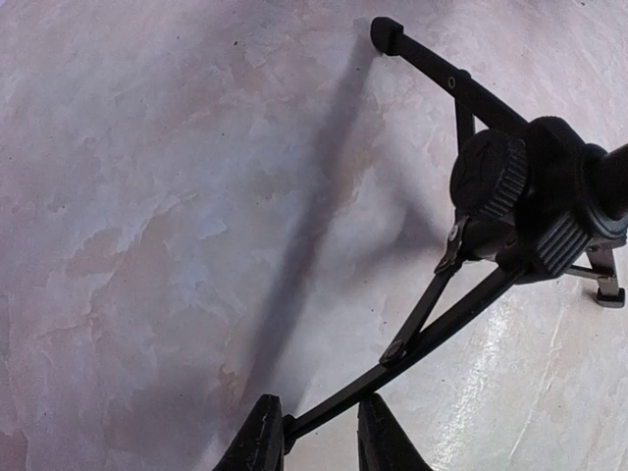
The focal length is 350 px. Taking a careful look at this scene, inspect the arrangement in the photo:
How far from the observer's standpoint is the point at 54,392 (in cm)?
10.2

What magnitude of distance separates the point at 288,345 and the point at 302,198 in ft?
0.179

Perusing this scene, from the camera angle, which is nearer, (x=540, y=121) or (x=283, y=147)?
(x=540, y=121)

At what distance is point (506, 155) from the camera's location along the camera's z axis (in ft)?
0.223

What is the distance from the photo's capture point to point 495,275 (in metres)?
0.078

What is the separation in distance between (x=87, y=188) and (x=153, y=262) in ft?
0.146

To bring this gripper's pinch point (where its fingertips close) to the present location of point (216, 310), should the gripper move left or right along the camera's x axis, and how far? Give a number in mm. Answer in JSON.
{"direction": "left", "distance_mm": 37}

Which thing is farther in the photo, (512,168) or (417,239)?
(417,239)

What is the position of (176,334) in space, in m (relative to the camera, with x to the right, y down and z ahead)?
(-0.050, 0.035, 0.115)

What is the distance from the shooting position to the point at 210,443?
0.108m

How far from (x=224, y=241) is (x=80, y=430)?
99 millimetres

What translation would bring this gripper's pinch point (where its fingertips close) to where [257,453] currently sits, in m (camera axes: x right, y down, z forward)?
(-0.014, -0.004, -0.030)

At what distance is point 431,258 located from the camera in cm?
13.3

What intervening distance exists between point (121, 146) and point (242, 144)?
5.3 cm

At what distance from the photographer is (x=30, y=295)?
108 millimetres

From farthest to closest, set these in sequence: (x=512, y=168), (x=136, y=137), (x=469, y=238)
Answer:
(x=136, y=137) > (x=469, y=238) > (x=512, y=168)

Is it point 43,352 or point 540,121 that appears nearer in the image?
point 540,121

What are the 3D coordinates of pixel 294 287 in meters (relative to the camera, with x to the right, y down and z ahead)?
(-0.007, 0.018, 0.124)

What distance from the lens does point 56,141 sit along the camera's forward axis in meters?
0.122

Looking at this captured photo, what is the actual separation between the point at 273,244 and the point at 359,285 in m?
0.035

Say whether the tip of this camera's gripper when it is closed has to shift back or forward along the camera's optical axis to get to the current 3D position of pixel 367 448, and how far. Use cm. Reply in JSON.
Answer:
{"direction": "back", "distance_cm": 2.5}

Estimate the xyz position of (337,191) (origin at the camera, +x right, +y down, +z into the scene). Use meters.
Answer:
(0.008, -0.017, 0.133)

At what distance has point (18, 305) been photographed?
0.350 ft

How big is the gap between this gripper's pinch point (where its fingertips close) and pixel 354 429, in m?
0.034

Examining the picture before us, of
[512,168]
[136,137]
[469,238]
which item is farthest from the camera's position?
[136,137]

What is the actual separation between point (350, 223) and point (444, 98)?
0.080 meters

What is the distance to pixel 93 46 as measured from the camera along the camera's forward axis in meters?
0.133
